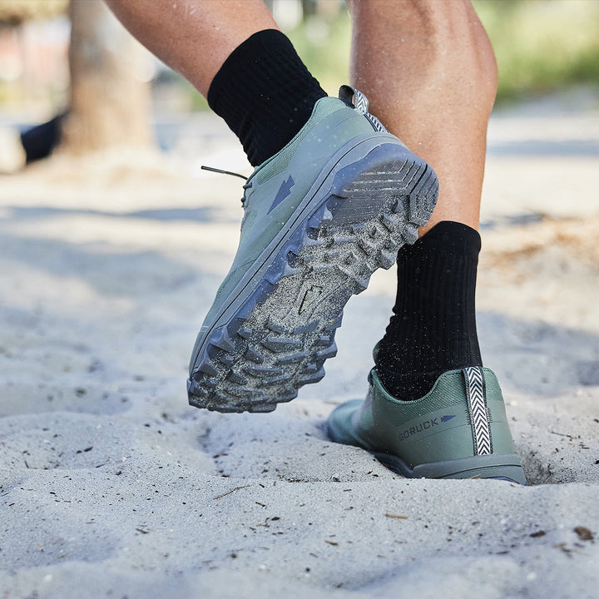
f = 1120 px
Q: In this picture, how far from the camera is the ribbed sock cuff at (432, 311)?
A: 94.4 cm.
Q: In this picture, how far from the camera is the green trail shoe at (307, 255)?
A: 86.5 cm.
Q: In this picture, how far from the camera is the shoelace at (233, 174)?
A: 100.0 cm.
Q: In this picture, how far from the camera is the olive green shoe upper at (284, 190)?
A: 89.2 cm.
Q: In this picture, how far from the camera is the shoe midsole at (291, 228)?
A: 87.2 cm.
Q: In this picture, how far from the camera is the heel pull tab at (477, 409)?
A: 91.8 cm.
